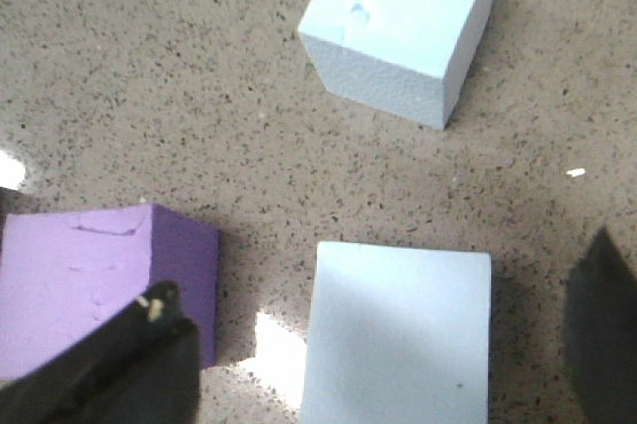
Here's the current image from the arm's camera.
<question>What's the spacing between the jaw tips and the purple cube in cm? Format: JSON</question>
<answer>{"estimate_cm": 13.6}</answer>
